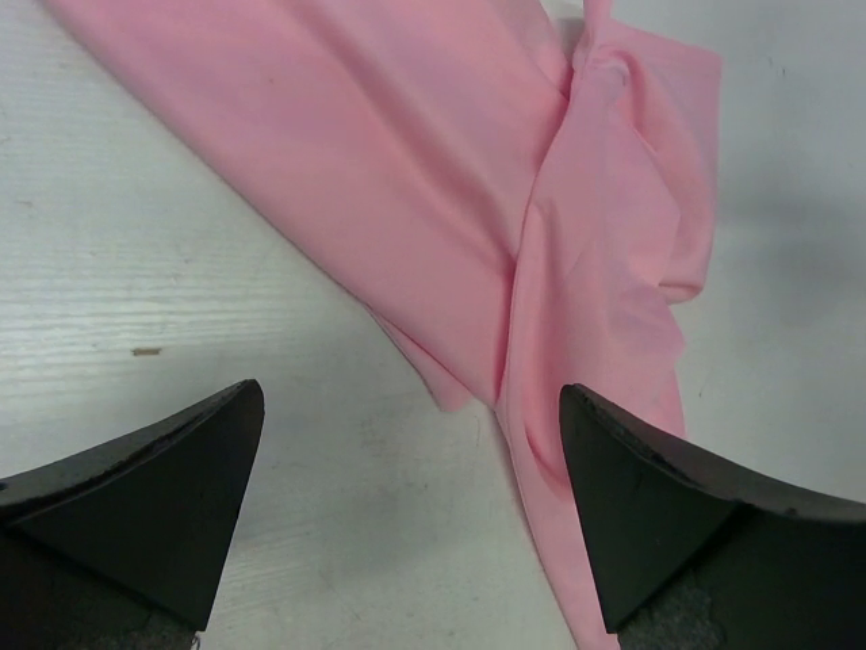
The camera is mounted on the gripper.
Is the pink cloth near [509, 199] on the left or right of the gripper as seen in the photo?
right
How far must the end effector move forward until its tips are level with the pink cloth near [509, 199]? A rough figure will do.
0.16 meters
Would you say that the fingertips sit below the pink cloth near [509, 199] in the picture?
yes
